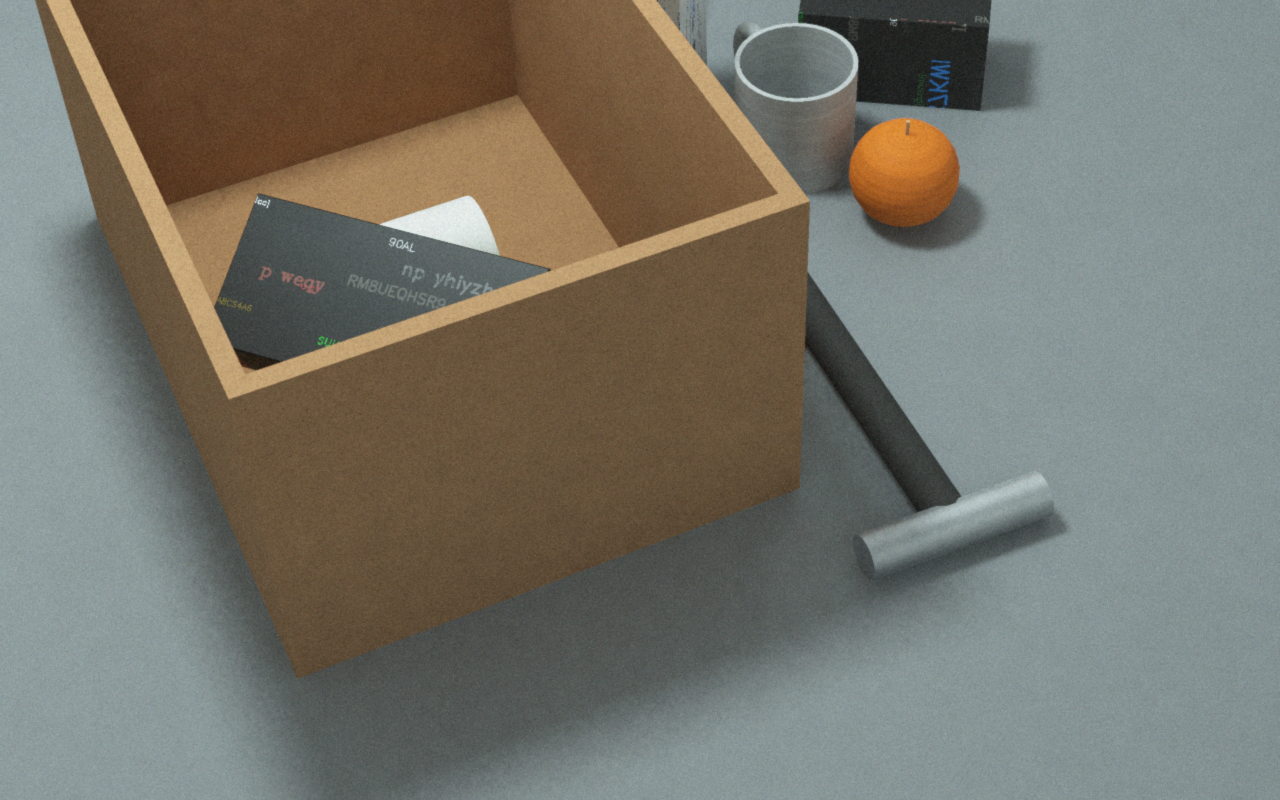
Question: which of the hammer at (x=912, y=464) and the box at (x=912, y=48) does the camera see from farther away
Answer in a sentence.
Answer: I think the box.

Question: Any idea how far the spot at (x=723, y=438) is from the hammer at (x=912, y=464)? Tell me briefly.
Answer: About 0.11 m.

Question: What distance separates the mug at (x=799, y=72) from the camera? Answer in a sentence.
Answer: I'd estimate 1.45 m.

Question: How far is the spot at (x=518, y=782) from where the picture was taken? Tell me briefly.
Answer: Roughly 1.14 m from the viewpoint.

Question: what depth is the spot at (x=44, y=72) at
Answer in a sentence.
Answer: The camera is 1.53 m from the spot at (x=44, y=72).

